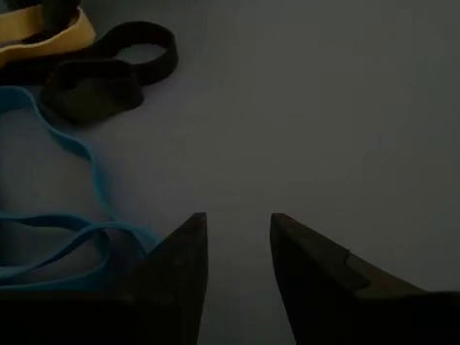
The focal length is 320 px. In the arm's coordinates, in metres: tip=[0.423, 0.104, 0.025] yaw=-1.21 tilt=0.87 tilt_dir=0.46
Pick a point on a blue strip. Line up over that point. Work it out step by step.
Blue strip: at (6, 99)
Where the gripper would land: (243, 249)
Offset right in the image ≈ -0.130 m
Offset up in the image ≈ 0.085 m
Image right, in the arm's axes = (cos(yaw), sin(yaw)) = (cos(-1.21), sin(-1.21)) = (0.353, -0.936)
Image up, in the arm's axes = (-sin(yaw), cos(yaw)) = (0.936, 0.353)
Move = offset right × image right + offset up × image up = -0.130 × (0.353, -0.936) + 0.085 × (0.936, 0.353) = (0.034, 0.152) m
New position = tip + move = (0.423, 0.104) + (0.034, 0.152) = (0.457, 0.256) m
Distance to move = √(0.034² + 0.152²) = 0.156 m
Lined up to begin with (within 0.02 m)? 0.156 ≥ 0.02, so no
